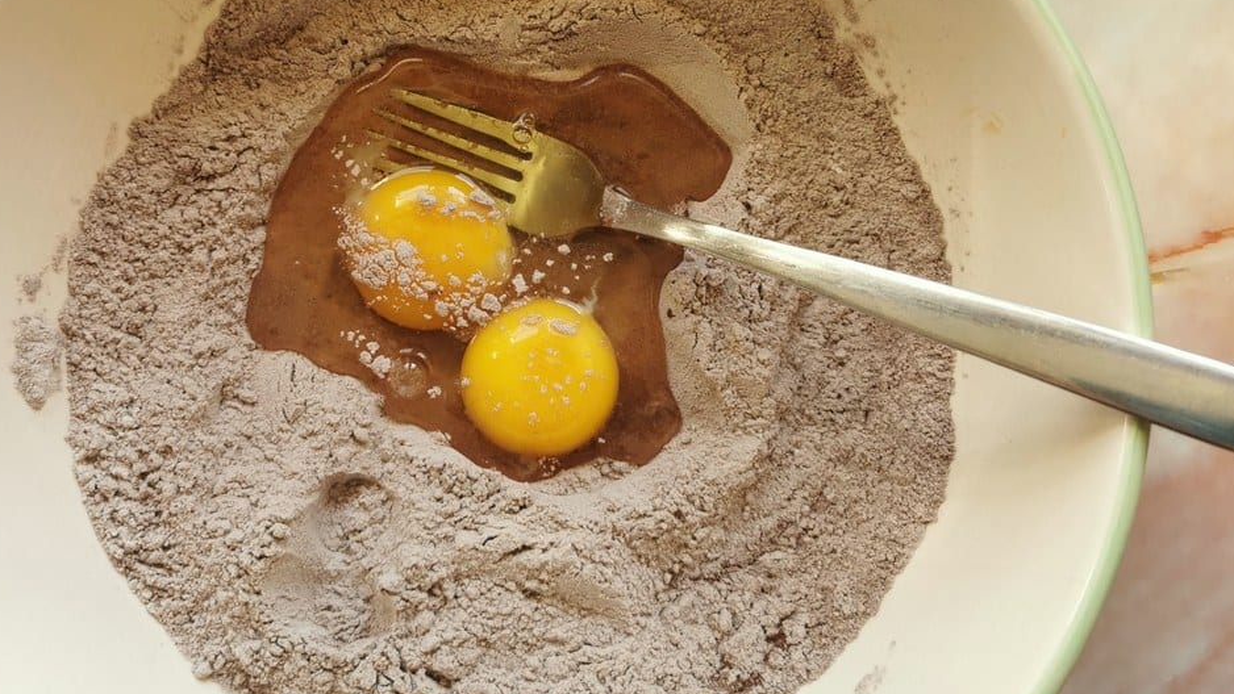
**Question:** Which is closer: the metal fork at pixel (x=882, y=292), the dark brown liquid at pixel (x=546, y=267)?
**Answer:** Pretty sure it's the metal fork.

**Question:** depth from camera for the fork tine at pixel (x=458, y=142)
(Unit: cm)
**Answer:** Estimated at 38.1 cm.

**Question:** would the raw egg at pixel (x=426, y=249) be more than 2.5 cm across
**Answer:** yes

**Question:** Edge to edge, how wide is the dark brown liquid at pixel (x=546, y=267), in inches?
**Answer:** 4.3 in or so.

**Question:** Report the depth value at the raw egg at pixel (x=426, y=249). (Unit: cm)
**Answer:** The depth is 37.3 cm.

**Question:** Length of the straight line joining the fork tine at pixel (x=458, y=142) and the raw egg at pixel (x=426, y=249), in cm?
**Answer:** Roughly 2.7 cm.

